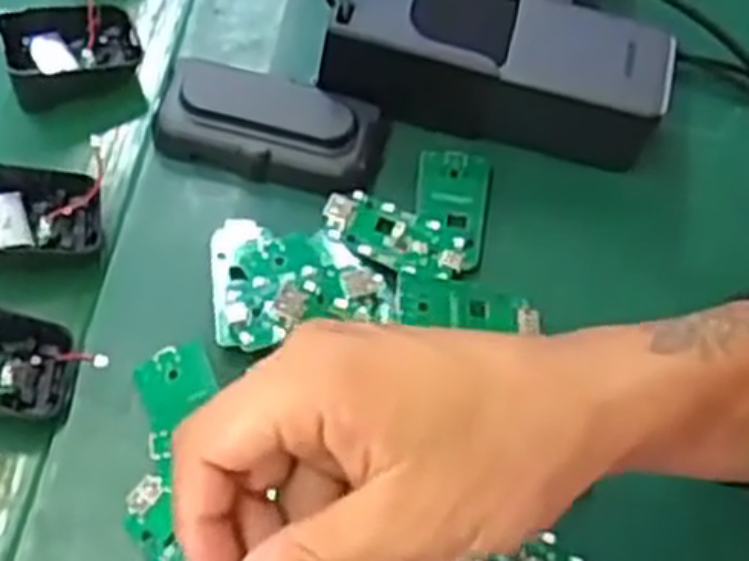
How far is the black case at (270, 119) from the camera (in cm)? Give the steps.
Endpoints: (161, 100), (381, 159)
Real span ≈ 10.9 cm
Span in pixels = sqrt((381 - 161)^2 + (159 - 100)^2) = 228 px
Focal length ≈ 1090 px
Distance = focal length * real span / span in pixels = 1090 * 10.9 / 228 = 52.1 cm
